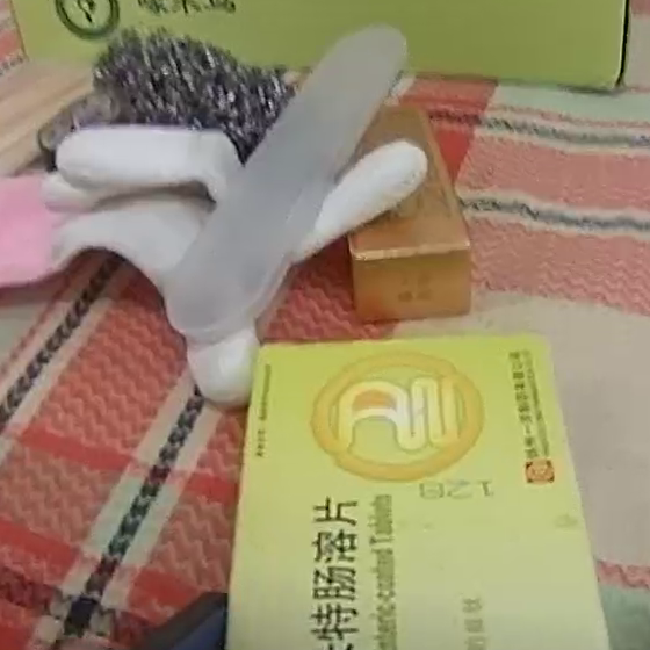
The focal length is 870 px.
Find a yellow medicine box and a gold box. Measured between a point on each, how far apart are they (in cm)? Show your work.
Yellow medicine box: at (424, 553), depth ≈ 14.0 cm
Gold box: at (412, 228), depth ≈ 22.0 cm
Gap across the image ≈ 7.0 cm
Depth gap = 22.0 - 14.0 = 8.0 cm
Straight-line distance = √(gap across the image² + depth gap²) = √(7.0² + 8.0²) = 10.6 cm
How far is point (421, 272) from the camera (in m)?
0.221
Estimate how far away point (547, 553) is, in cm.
14.0
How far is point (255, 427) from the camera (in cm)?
16.0
